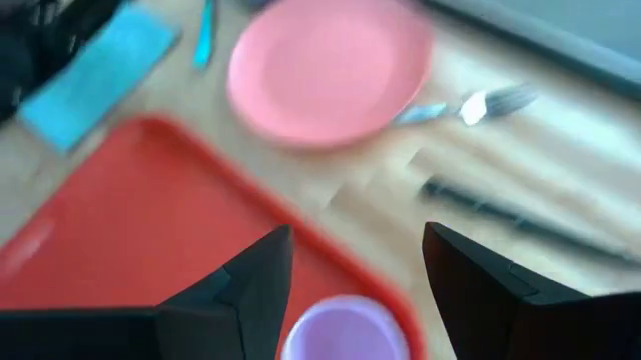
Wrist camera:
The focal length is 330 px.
Split the photo with one vertical cut so the mug at (346, 329) and the dark knife at (521, 215) land in different parts: is the mug at (346, 329) in the right or left part?
Answer: Left.
Between saying the dark knife at (521, 215) is on the photo's right and saying it is on the photo's left, which is the mistake, the first or the second?
Answer: The second.
